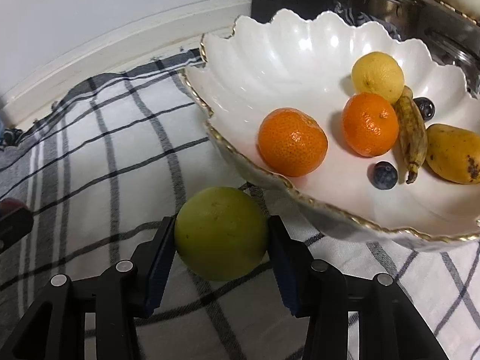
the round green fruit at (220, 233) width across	4 cm
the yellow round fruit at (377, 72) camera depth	16 cm
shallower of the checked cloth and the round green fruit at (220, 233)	The round green fruit
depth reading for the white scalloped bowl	23 cm
